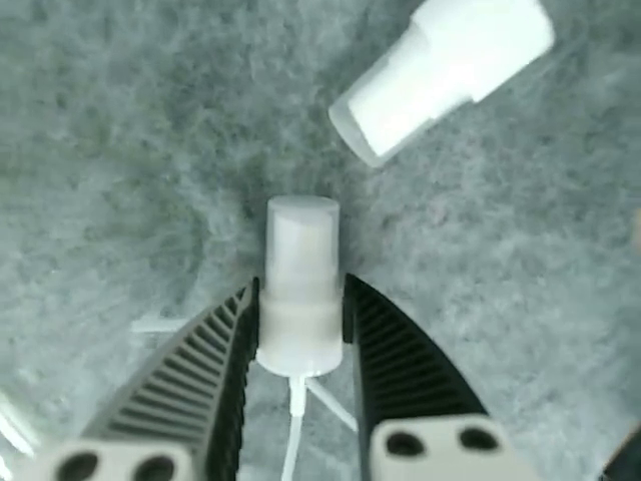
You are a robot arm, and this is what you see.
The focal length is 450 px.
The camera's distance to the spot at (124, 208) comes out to 117 mm.
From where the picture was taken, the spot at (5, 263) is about 125 mm away.
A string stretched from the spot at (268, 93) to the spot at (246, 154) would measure 16 mm.
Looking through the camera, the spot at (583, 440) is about 168 mm away.
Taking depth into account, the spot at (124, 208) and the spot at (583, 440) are 177 mm apart.
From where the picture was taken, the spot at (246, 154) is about 110 mm away.
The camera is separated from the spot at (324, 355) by 121 mm.
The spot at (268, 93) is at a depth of 102 mm.
